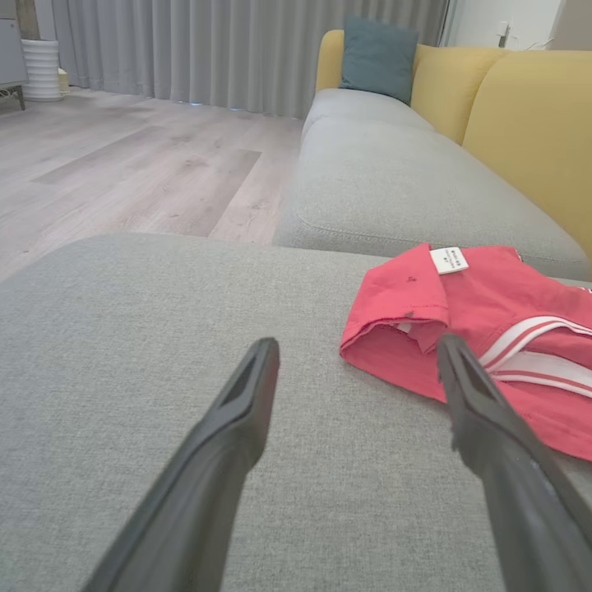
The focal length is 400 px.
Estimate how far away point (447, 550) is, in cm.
20.0
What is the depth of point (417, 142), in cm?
118.3
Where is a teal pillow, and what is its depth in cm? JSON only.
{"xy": [379, 43], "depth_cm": 243.7}
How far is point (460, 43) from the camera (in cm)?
267.5
